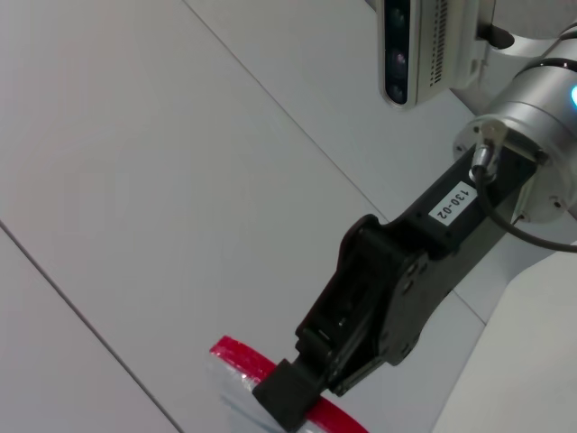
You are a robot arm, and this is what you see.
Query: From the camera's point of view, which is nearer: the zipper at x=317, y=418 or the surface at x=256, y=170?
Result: The zipper at x=317, y=418.
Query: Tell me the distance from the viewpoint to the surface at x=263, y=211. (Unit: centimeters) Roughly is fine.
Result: 60 centimeters.
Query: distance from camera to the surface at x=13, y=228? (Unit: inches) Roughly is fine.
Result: 18 inches.
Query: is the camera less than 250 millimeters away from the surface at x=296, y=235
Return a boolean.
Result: False
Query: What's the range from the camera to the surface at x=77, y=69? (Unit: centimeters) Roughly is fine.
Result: 57 centimeters.
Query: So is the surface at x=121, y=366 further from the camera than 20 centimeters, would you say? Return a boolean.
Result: True
